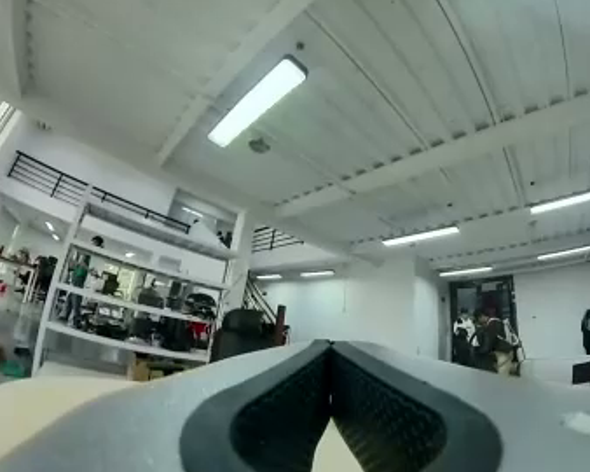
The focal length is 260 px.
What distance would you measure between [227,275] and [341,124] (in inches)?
92.11

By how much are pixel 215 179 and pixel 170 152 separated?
94.1 cm

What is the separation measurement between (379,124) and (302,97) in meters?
0.757

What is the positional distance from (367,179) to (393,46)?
162.2cm

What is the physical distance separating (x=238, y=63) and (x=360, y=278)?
506.6 cm

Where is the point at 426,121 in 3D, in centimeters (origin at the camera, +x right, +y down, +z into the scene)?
(117.6, -102.6, 205.3)

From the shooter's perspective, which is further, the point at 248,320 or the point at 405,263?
the point at 405,263

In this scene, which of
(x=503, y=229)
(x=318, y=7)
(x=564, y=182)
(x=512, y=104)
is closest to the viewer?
(x=318, y=7)

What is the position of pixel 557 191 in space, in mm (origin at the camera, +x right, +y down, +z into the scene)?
(3466, -524, 2483)

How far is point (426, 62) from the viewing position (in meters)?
1.514

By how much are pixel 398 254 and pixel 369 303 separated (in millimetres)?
1250

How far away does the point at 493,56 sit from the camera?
4.277 feet

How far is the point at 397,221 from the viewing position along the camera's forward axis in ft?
13.412

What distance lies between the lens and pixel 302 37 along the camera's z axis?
1537 millimetres

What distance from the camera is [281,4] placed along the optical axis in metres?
1.263

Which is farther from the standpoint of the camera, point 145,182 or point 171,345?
point 145,182

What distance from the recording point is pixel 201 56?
178.0 cm

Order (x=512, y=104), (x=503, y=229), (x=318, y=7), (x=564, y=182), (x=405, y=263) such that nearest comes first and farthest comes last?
(x=318, y=7), (x=512, y=104), (x=564, y=182), (x=503, y=229), (x=405, y=263)

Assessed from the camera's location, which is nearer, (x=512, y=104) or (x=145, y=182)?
(x=512, y=104)

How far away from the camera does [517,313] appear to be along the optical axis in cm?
495.5

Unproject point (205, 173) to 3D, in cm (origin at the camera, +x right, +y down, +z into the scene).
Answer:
(-127.1, -85.3, 357.6)

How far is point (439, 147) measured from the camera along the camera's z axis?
228.4 centimetres

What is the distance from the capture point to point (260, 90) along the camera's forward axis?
5.327 ft
